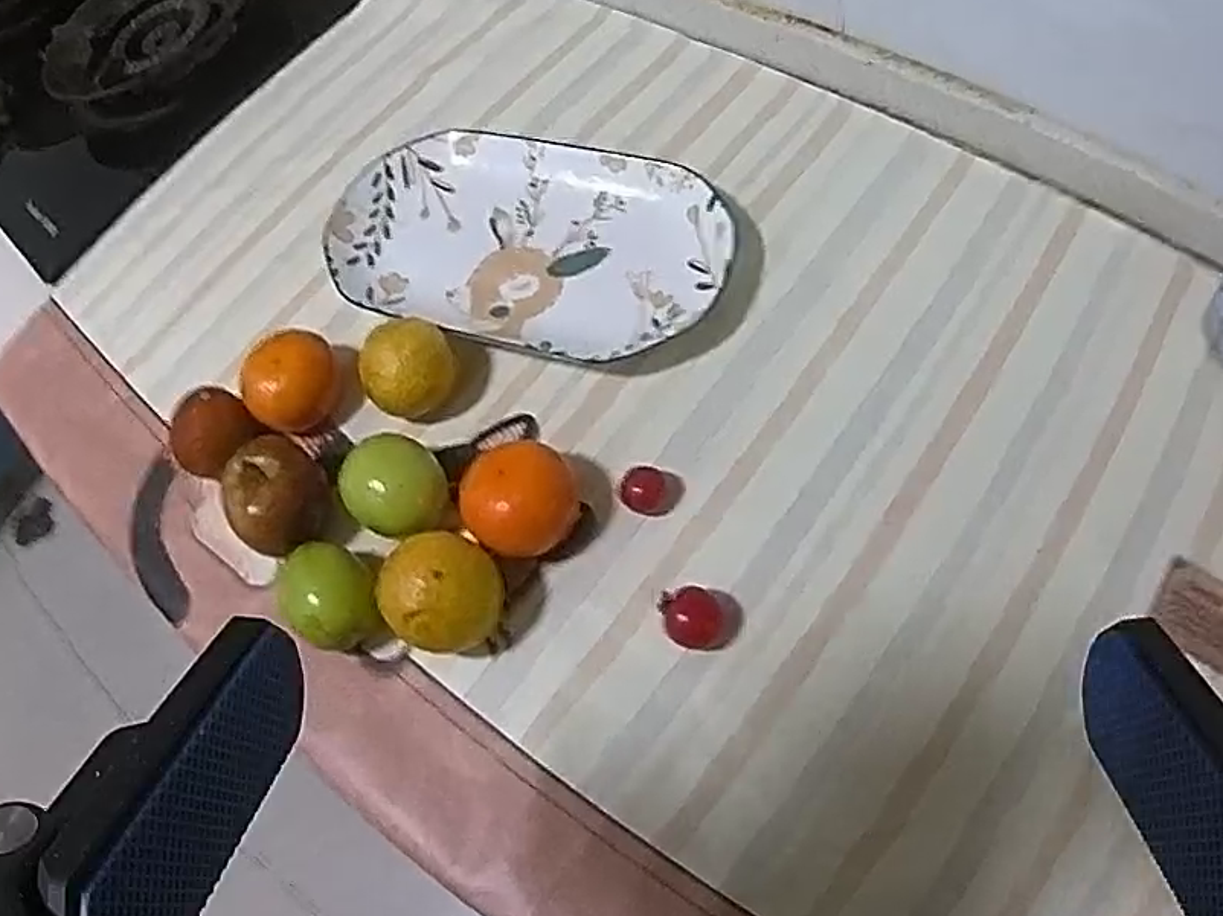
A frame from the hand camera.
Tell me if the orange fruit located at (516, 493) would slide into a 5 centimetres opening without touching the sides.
No
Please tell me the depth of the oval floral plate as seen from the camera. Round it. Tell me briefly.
Roughly 60 centimetres.
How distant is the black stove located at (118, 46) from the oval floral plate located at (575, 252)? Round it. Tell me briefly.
Somewhere around 58 centimetres.
